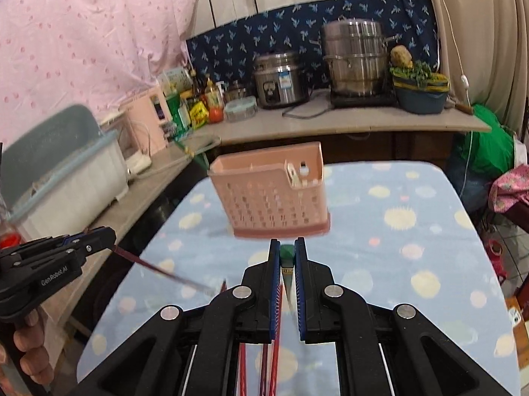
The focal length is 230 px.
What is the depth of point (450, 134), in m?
0.764
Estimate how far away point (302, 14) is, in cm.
98.1
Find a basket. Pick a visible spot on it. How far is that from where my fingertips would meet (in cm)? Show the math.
Where the fingertips would meet: pixel (290, 253), depth: about 12.9 cm
Basket: pixel (264, 205), depth: about 38.6 cm
Ahead = object depth - fingertip depth = 38.6 - 12.9 = 25.7 cm
Right of the fingertips: about -4.1 cm
Down from the fingertips: about -0.9 cm
Distance = sqrt(ahead^2 + right^2 + down^2) = sqrt(25.7^2 + (-4.1)^2 + (-0.9)^2) = 26.0 cm
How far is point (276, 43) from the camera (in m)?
1.110
